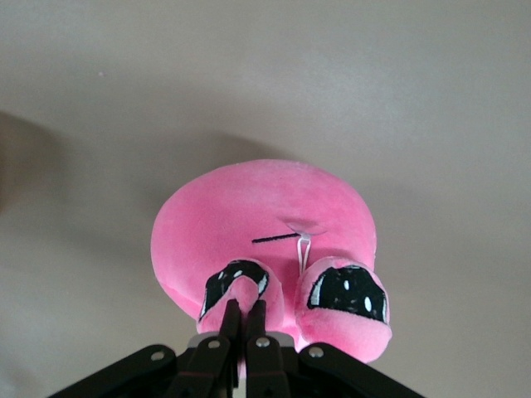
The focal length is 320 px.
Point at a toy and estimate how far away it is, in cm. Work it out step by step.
Location: (279, 232)
Edge pixels: (154, 229), (373, 269)
Apparent size = sqrt((373 - 154)^2 + (269 - 229)^2) = 223 px
Real size: about 15.5 cm
Distance = focal length * real size / apparent size = 320 * 15.5 / 223 = 22.2 cm
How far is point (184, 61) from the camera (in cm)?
42.0
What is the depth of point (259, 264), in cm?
17.5
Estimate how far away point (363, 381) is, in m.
0.093
